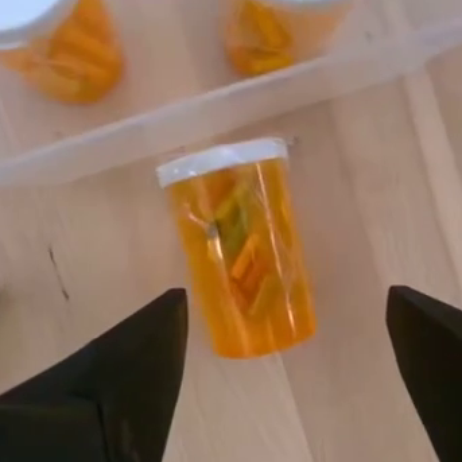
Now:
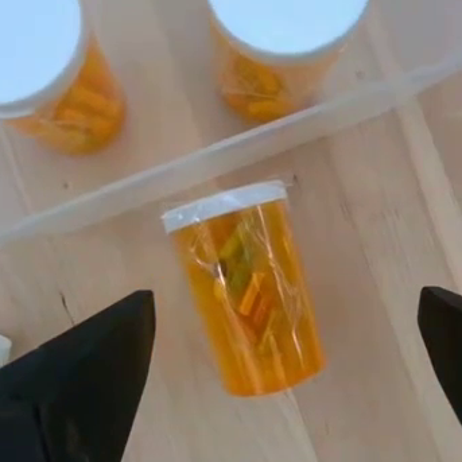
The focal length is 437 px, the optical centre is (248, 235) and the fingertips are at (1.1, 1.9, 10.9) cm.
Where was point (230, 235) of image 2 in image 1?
[227, 194]
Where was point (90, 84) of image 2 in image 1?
[86, 25]
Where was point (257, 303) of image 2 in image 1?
[251, 267]
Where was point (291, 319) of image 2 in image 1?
[285, 285]
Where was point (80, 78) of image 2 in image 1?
[75, 16]
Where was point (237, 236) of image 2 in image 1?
[234, 195]
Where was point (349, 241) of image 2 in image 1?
[347, 210]
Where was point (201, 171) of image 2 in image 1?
[200, 122]
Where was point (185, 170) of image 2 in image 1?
[183, 118]
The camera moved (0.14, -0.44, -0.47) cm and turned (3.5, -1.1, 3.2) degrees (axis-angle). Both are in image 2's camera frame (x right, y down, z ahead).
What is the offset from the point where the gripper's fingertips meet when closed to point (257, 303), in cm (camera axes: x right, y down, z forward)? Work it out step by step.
Match in image 1: (251, 267)
Lens distortion: small
Without the rotation = (251, 267) rotated by (-3.5, 1.1, -3.2) degrees = (262, 294)
Parallax in y = 294 − 303 = -9 px, too small to triangulate
Estimated depth ≈ 14.2 cm
Right of the camera = (x − centre x) × depth / focal length = (257 − 248) × 14.2 / 437 = 0.3 cm
Down from the camera = (y − centre y) × depth / focal length = (303 − 235) × 14.2 / 437 = 2.2 cm
From the fingertips = (right, down, depth) − fingertips = (0.3, 2.2, 14.2) − (1.1, 1.9, 10.9) = (-0.8, 0.3, 3.3) cm
Between the fingers? no
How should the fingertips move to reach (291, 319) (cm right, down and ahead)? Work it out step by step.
Match in image 1: (285, 285)
Lens distortion: small, but the parallax is too slight for a reliable depth
Estimated depth ≈ 14.3 cm
Right of the camera = (x − centre x) × depth / focal length = (291 − 248) × 14.3 / 437 = 1.4 cm
Down from the camera = (y − centre y) × depth / focal length = (319 − 235) × 14.3 / 437 = 2.7 cm
From the fingertips = (right, down, depth) − fingertips = (1.4, 2.7, 14.3) − (1.1, 1.9, 10.9) = (0.3, 0.8, 3.4) cm
Between the fingers? no
